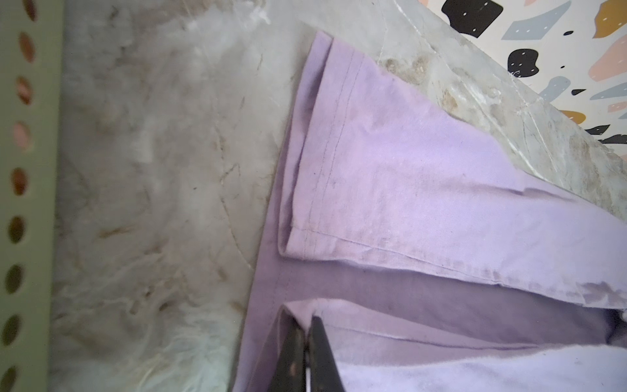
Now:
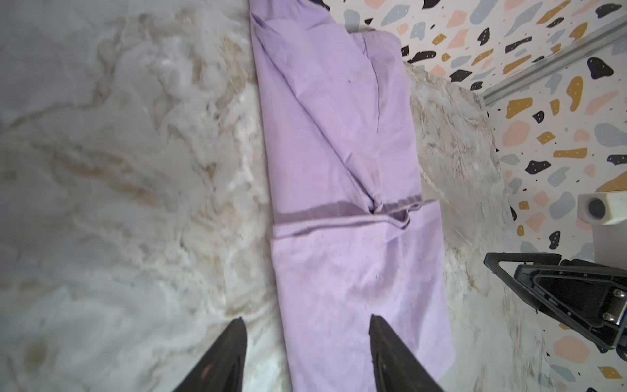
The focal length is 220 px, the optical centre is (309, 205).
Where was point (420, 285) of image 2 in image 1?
out of view
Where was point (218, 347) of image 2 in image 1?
on the gripper
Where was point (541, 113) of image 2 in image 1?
out of view
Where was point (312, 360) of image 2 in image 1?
out of view
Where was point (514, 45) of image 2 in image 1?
out of view
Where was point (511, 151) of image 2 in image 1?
out of view
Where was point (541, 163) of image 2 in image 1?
out of view
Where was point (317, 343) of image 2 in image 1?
out of view
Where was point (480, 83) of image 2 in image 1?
out of view
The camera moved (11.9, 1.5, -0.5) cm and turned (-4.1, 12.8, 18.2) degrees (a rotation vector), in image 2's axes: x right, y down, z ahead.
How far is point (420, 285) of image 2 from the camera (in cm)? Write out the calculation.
Same point in image 1: out of view, so can't triangulate
Depth by eye: about 27.8 cm
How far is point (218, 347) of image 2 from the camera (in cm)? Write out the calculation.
Same point in image 1: it moves with the camera, so can't triangulate
Depth by eye: about 7.6 cm
